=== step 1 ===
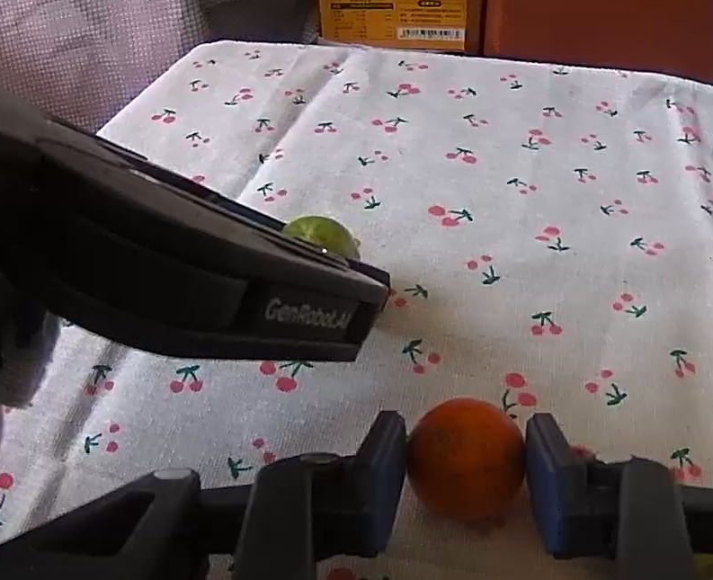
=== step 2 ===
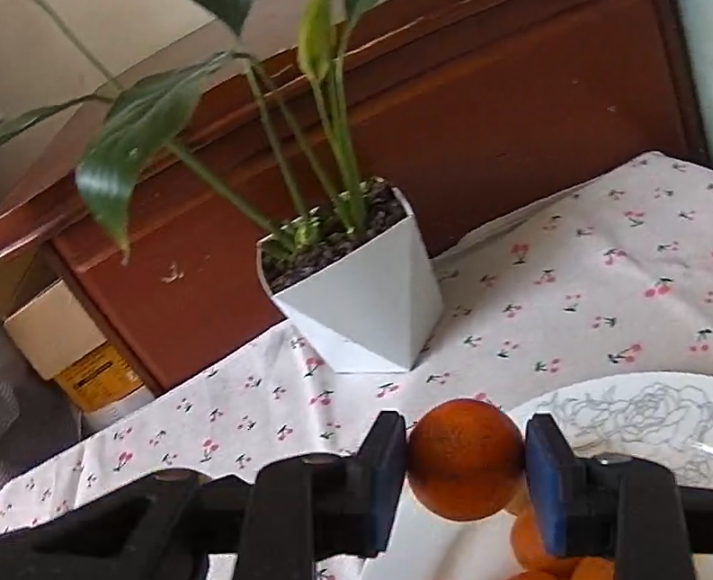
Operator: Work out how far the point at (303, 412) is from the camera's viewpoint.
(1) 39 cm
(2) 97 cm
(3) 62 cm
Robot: (1)
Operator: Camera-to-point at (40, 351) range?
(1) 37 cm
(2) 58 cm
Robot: (2)
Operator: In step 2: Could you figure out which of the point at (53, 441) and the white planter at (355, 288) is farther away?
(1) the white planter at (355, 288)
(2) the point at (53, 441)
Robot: (2)
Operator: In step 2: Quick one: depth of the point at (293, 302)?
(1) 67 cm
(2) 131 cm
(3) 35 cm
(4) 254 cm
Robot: (3)
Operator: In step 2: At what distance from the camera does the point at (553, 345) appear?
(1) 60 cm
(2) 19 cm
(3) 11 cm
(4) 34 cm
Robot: (4)
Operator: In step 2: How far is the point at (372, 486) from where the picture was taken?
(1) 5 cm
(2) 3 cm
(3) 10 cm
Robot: (3)
